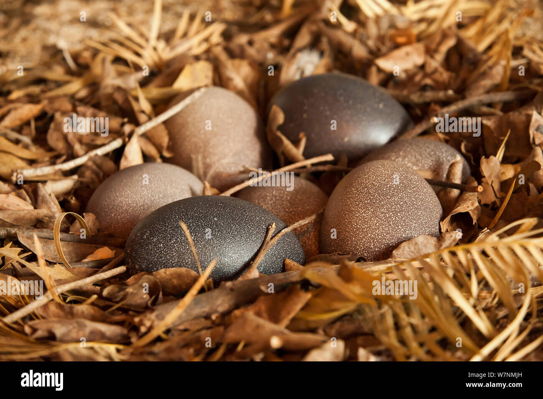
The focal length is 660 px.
Please estimate the real-world length of the brown egg near (339, 114), taking its longest visible dimension. Report lengths in meters. Format: JSON

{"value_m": 0.123}

Need to know how long the dark green egg near (209, 237) is before moving on. Report lengths in meters. Format: JSON

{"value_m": 0.116}

Find the true width of the brown egg near (339, 114). Report lengths in meters. Format: JSON

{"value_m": 0.072}

